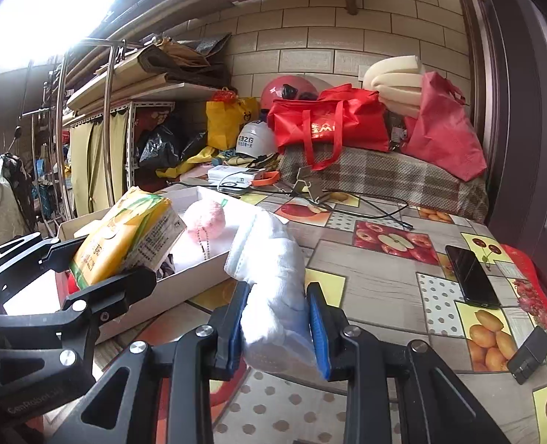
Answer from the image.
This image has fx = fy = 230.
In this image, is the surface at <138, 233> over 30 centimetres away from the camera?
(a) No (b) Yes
(a) No

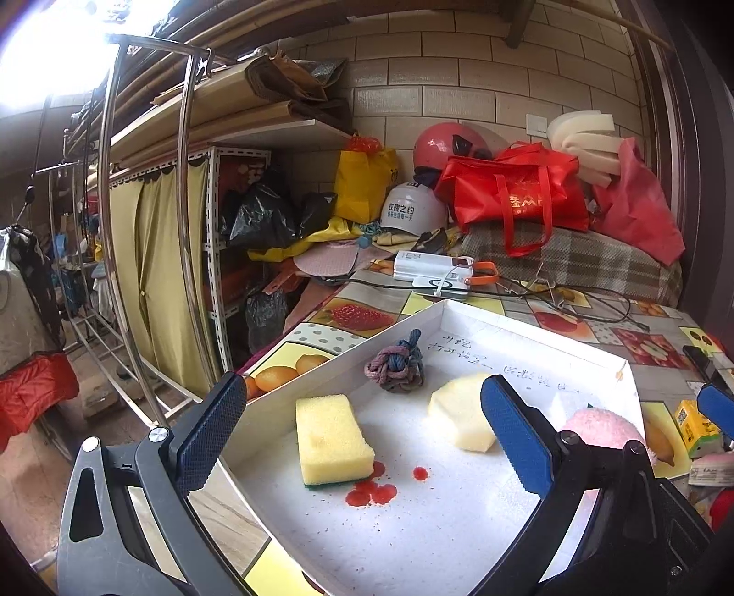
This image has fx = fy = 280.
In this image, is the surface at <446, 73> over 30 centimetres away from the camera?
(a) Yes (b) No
(a) Yes

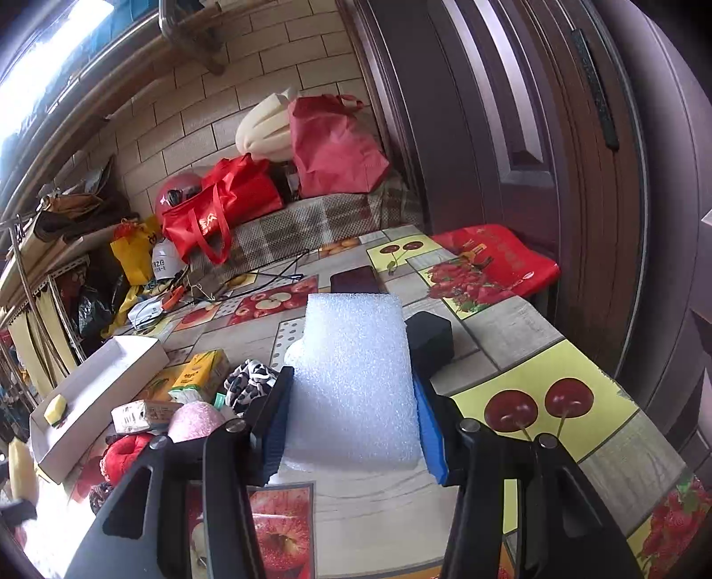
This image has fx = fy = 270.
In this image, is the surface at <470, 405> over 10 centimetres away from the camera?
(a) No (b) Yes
(b) Yes

